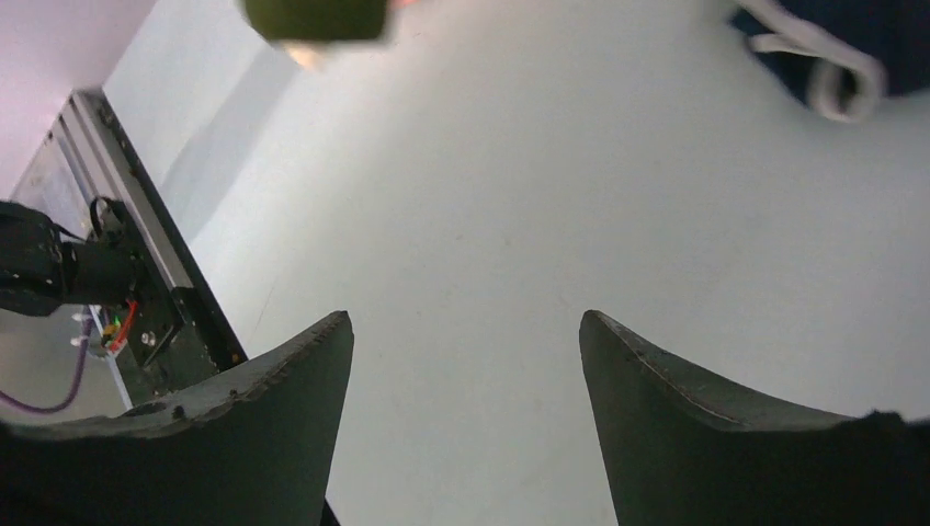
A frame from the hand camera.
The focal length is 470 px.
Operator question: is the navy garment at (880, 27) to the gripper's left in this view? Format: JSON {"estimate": false}
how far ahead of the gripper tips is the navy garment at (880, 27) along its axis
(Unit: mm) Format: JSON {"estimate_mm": 142}
